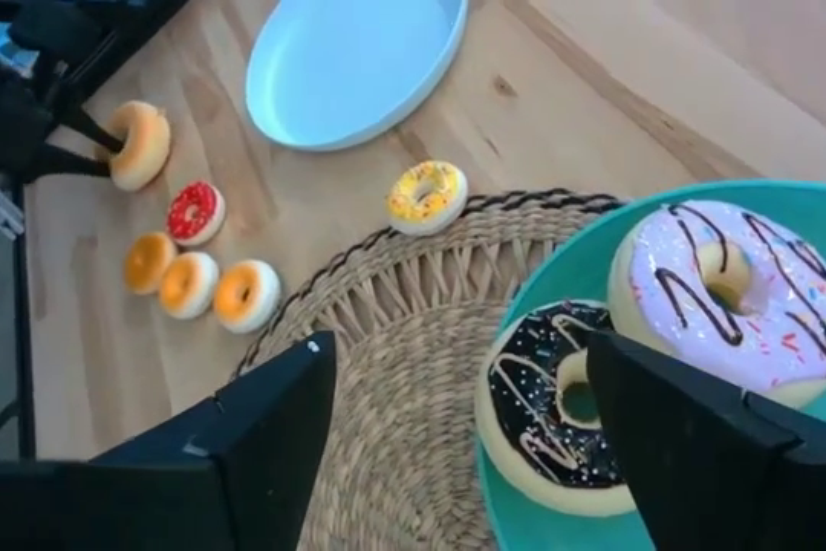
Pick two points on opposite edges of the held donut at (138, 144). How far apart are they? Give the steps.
Real size ≈ 7.8 cm
Edges: (139, 101), (139, 189)
Apparent size = 189 - 101 = 88 px
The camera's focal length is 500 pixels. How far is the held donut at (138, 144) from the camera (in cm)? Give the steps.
Distance = focal length × real size / apparent size = 500 × 7.8 / 88 = 44.3 cm
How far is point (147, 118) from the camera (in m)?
0.429
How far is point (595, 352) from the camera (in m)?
0.103
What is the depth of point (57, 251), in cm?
46.7
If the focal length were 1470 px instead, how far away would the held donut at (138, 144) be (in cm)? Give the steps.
Distance = focal length × real size / apparent size = 1470 × 7.8 / 88 = 130.3 cm
